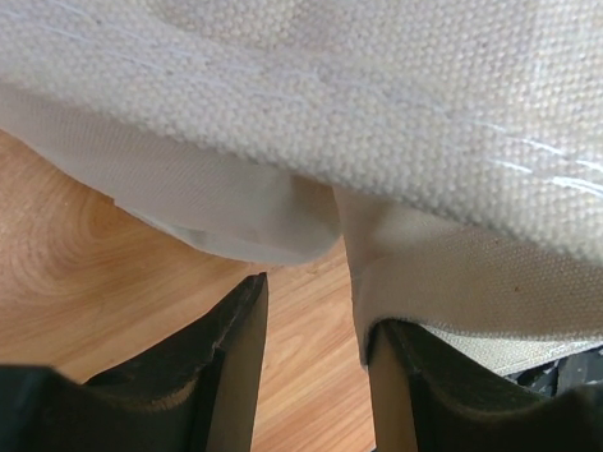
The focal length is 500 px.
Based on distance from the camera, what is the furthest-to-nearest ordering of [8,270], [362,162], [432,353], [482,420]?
[8,270]
[432,353]
[362,162]
[482,420]

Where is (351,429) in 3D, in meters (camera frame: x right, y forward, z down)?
(0.026, 0.252, 0.104)

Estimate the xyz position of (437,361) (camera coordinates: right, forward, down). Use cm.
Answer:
(2.4, 8.6, 2.4)

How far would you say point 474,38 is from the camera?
0.066 meters

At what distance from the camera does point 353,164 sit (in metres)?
0.064

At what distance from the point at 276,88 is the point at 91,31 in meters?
0.025

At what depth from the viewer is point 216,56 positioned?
66 millimetres

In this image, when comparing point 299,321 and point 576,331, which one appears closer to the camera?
point 576,331

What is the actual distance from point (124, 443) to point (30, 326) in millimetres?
158

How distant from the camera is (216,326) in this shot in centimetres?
10.2

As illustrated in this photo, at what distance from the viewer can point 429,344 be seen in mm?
95

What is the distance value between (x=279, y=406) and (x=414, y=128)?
0.641 feet

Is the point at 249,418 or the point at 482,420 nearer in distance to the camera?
the point at 482,420

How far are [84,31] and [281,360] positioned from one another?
0.612 ft

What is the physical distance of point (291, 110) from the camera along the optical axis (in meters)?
0.064

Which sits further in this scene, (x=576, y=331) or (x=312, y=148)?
(x=576, y=331)

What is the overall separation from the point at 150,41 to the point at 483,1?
1.76 inches

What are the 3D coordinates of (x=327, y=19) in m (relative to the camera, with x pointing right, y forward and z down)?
(0.004, 0.069, -0.028)

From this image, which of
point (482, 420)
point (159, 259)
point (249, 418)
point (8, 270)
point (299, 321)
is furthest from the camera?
point (299, 321)

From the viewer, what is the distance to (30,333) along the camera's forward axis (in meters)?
0.184

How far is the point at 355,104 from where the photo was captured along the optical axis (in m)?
0.065

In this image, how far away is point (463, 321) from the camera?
107mm
